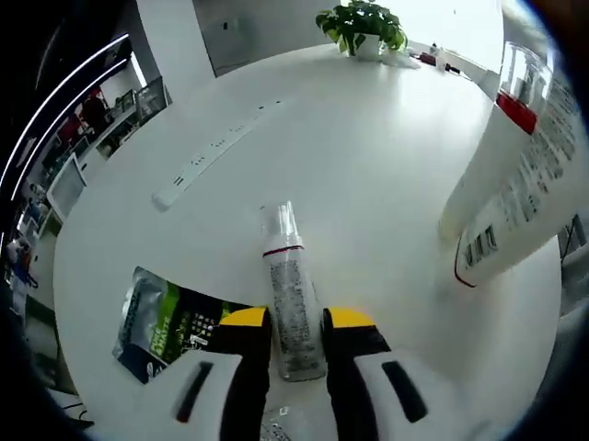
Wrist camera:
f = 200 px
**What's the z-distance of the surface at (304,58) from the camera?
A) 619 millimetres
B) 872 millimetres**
A) 619 millimetres

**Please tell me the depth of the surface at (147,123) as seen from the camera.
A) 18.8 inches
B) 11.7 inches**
A) 18.8 inches

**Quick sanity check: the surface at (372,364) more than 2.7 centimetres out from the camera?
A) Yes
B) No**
A) Yes

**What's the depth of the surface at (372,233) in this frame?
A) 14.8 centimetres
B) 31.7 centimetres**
A) 14.8 centimetres

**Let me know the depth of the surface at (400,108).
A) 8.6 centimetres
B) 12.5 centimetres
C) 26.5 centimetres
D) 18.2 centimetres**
C) 26.5 centimetres

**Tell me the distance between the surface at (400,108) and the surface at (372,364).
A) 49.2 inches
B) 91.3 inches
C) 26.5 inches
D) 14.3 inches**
D) 14.3 inches

